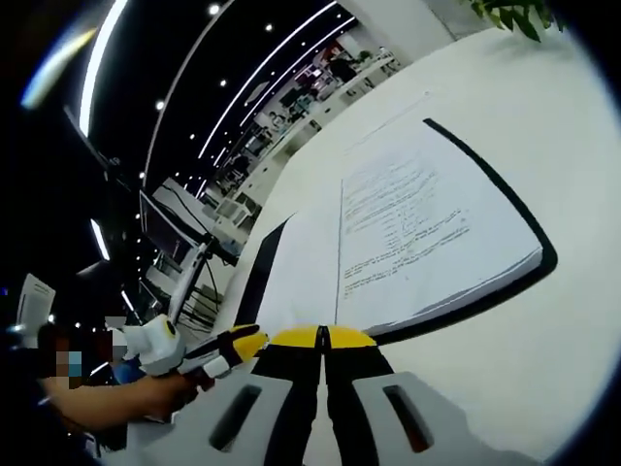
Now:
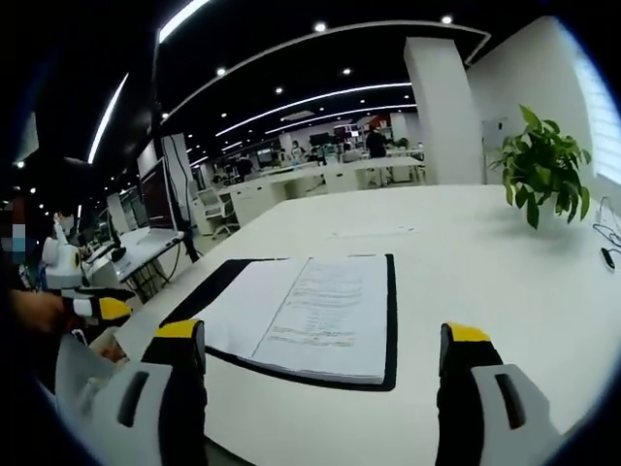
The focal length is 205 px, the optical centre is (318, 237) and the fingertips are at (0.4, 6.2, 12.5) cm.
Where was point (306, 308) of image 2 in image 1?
[372, 222]
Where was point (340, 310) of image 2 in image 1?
[417, 196]
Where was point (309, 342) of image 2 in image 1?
[403, 262]
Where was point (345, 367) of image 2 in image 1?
[481, 265]
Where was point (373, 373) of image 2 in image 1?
[523, 254]
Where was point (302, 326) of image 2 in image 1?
[381, 247]
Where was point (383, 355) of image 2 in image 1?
[520, 216]
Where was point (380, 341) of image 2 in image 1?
[499, 198]
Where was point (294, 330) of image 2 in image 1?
[373, 259]
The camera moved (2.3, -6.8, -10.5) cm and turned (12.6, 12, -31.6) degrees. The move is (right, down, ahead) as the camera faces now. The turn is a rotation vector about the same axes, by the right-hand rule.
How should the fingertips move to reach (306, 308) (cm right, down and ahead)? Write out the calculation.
Same point in image 1: (372, 222)
Lens distortion: too large to triangulate
Estimated depth ≈ 33.6 cm
Right of the camera ≈ -2.2 cm
Down from the camera ≈ 12.0 cm
Offset = (right, down, depth) - fingertips = (-2.2, 12.0, 33.6) - (0.4, 6.2, 12.5) = (-2.6, 5.8, 21.1) cm
Between the fingers? no
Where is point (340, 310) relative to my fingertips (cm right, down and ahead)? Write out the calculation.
Same point in image 1: (417, 196)
Lens distortion: too large to triangulate
Estimated depth ≈ 31.5 cm
Right of the camera ≈ 3.4 cm
Down from the camera ≈ 11.6 cm
Offset = (right, down, depth) - fingertips = (3.4, 11.6, 31.5) - (0.4, 6.2, 12.5) = (3.0, 5.4, 19.0) cm
Between the fingers? no
